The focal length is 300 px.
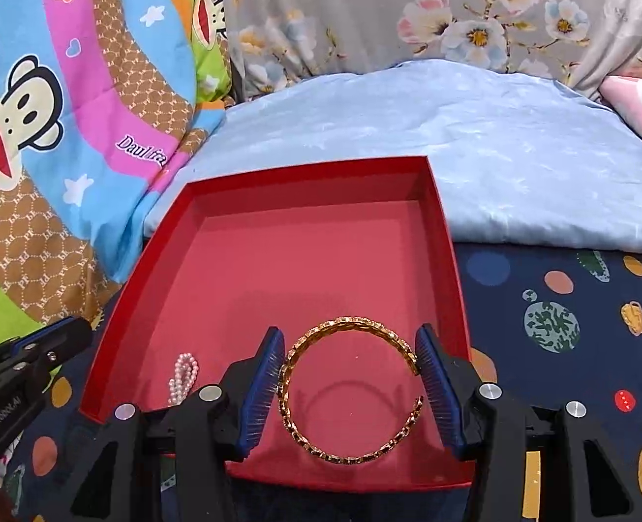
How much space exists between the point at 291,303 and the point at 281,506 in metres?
0.145

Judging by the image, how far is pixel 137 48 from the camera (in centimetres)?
46.1

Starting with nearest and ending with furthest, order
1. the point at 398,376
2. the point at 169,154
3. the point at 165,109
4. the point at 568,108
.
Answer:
1. the point at 398,376
2. the point at 169,154
3. the point at 165,109
4. the point at 568,108

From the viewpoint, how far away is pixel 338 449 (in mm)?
152

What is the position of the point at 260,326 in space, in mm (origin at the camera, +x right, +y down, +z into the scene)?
(-45, 48, 221)

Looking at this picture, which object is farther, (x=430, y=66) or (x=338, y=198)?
(x=430, y=66)

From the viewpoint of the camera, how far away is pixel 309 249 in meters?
0.263

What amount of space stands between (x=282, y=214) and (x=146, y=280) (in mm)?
146

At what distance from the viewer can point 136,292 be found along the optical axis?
0.725ft

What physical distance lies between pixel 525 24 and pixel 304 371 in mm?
1081

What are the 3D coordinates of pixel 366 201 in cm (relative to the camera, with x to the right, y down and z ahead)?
(4.3, -5.7, 28.6)

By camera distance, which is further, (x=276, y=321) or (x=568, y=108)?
(x=568, y=108)

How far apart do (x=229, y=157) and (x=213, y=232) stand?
0.672 feet

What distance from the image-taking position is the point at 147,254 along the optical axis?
23.8 centimetres

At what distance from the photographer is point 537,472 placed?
0.109 meters

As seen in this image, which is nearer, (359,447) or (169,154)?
(359,447)

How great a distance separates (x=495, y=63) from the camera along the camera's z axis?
2.351 feet

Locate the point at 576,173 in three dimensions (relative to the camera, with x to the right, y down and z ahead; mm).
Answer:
(345, -121, 294)

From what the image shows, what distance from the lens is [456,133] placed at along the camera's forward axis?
0.420 metres

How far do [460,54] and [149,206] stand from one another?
0.971 metres

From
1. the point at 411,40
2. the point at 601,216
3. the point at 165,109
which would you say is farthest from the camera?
the point at 411,40

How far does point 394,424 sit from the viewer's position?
157mm

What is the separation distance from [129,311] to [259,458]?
0.153 meters
